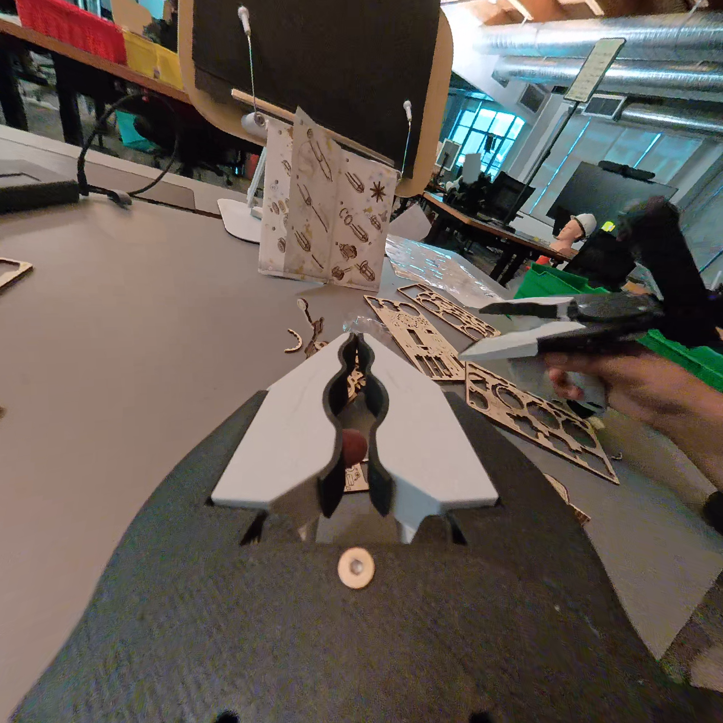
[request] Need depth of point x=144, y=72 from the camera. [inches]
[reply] Roughly 47.0 inches.
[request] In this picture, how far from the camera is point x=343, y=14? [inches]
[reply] Roughly 13.9 inches from the viewpoint.
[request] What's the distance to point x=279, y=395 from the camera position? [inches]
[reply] About 3.7 inches.
